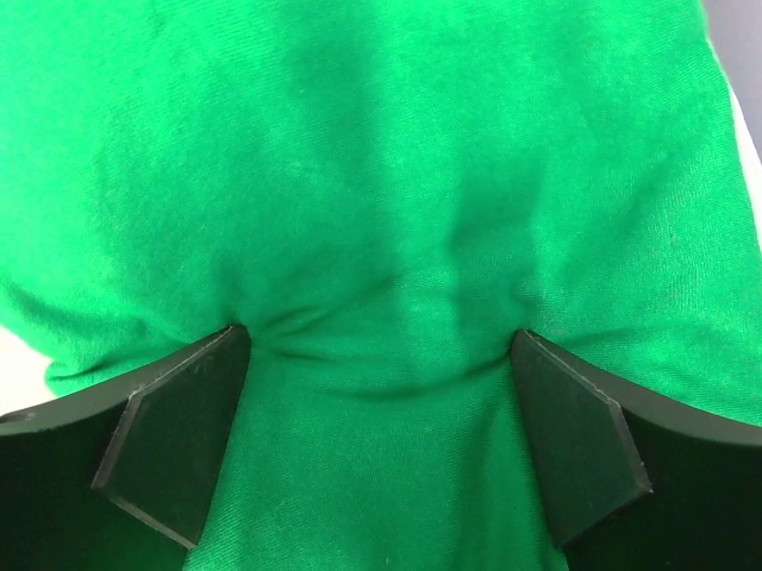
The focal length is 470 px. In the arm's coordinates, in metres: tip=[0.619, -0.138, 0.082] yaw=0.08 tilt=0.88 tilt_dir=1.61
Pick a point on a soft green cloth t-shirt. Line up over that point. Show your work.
Soft green cloth t-shirt: at (381, 155)
Going straight down, the gripper lands at: (374, 341)
Error right in the image ~ 0.000 m
Error up in the image ~ 0.053 m
Image right, in the arm's axes = (cos(yaw), sin(yaw)) = (cos(0.08), sin(0.08)) = (0.997, 0.080)
Image up, in the arm's axes = (-sin(yaw), cos(yaw)) = (-0.080, 0.997)
Move = error right * image right + error up * image up = 0.000 * (0.997, 0.080) + 0.053 * (-0.080, 0.997) = (-0.004, 0.053) m
Goal = tip + move = (0.619, -0.138) + (-0.004, 0.053) = (0.615, -0.085) m
Distance to move = sqrt((-0.004)**2 + 0.053**2) = 0.053 m
Already lined up (within 0.02 m)? 0.053 >= 0.02, so no
